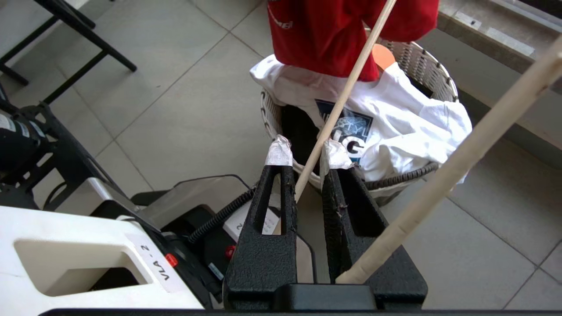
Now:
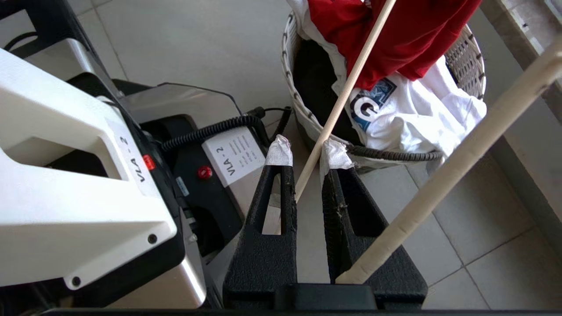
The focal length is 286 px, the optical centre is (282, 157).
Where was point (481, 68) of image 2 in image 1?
[445, 73]
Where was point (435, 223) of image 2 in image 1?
[483, 228]
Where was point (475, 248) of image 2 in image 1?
[540, 242]
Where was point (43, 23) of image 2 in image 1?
[69, 172]
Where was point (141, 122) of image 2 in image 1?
[164, 225]
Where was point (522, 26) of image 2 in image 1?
[471, 24]
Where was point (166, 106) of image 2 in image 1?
[184, 203]
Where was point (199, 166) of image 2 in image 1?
[226, 247]
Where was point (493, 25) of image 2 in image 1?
[446, 32]
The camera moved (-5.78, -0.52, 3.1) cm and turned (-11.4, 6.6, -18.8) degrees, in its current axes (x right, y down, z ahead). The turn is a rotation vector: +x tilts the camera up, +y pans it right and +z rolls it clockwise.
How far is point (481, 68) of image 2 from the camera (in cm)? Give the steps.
Same point in image 1: (445, 73)
Lens distortion: small
Corrected for the turn = (445, 73) rotated by (11.4, -6.6, 18.8) degrees = (439, 69)
Shift in x = 439 − 481 = -42 px
Pixels from centre = 439 − 282 = 157 px
Depth = (focal length × move right − pixels from centre × move ahead) ÷ shift = (286 × (-5.78) − 157 × 3.1) ÷ (-42) = (-1653.08 − 486.7) ÷ (-42) = -2139.78 ÷ (-42) = 50.9 cm
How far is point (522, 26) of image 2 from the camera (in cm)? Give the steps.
Same point in image 1: (471, 24)
Lens distortion: small
Corrected for the turn = (471, 24) rotated by (11.4, -6.6, 18.8) degrees = (483, 30)
Shift in x = 483 − 522 = -39 px
Pixels from centre = 483 − 282 = 201 px
Depth = (focal length × move right − pixels from centre × move ahead) ÷ shift = (286 × (-5.78) − 201 × 3.1) ÷ (-39) = (-1653.08 − 623.1) ÷ (-39) = -2276.18 ÷ (-39) = 58.4 cm
